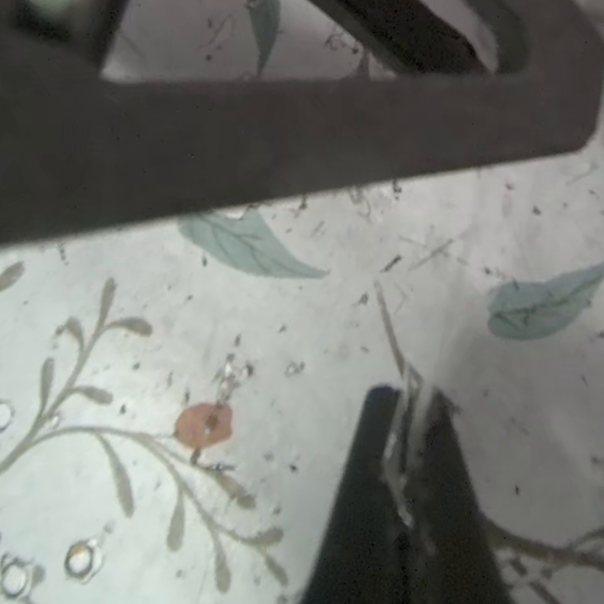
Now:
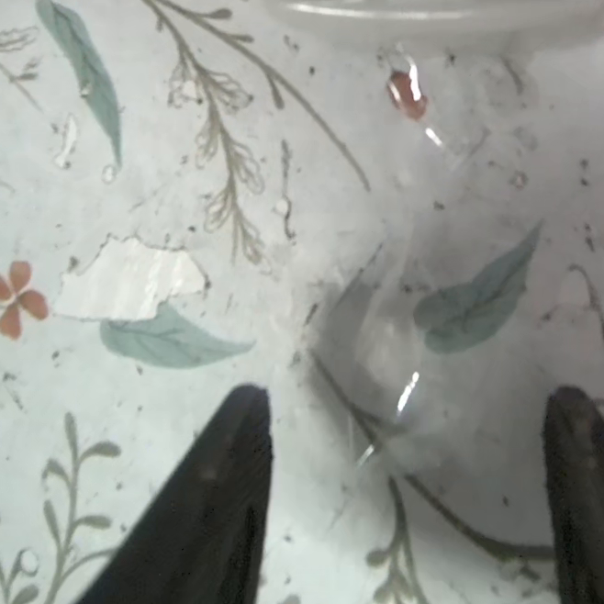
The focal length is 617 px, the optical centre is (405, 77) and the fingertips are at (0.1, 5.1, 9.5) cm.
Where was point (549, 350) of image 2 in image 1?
[595, 364]
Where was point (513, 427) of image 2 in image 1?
[545, 424]
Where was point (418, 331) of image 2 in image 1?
[484, 311]
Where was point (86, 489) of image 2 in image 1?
[98, 359]
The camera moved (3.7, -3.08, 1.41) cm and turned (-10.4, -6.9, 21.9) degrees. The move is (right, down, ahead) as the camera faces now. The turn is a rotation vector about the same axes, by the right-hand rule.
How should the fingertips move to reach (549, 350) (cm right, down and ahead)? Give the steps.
Match in image 1: (595, 364)
Lens distortion: small
Corrected for the turn = (595, 364) rotated by (10.4, 6.9, -21.9) degrees = (740, 148)
Shift in y = 148 - 350 = -202 px
Pixels from centre = 148 - 77 = 71 px
Depth = (focal length × move down - pixels from centre × move ahead) / shift = (617 × (-3.08) - 71 × 1.41) / (-202) = (-1900.36 - 100.11) / (-202) = -2000.47 / (-202) = 9.9 cm
Right of the camera ≈ 2.3 cm
Down from the camera ≈ 4.1 cm
From the fingertips = (right, down, depth) - fingertips = (2.3, 4.1, 9.9) - (0.1, 5.1, 9.5) = (2.2, -1.0, 0.4) cm
Would the fingertips close on that exact spot? maybe
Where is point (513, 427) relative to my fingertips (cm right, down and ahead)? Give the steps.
Match in image 1: (545, 424)
Lens distortion: small
Corrected for the turn = (545, 424) rotated by (10.4, 6.9, -21.9) degrees = (708, 217)
Shift in y = 217 - 427 = -210 px
Pixels from centre = 217 - 77 = 140 px
Depth = (focal length × move down - pixels from centre × move ahead) / shift = (617 × (-3.08) - 140 × 1.41) / (-210) = (-1900.36 - 197.4) / (-210) = -2097.76 / (-210) = 10.0 cm
Right of the camera ≈ 1.8 cm
Down from the camera ≈ 5.3 cm
From the fingertips = (right, down, depth) - fingertips = (1.8, 5.3, 10.0) - (0.1, 5.1, 9.5) = (1.7, 0.2, 0.5) cm
Would the fingertips close on that exact spot? yes
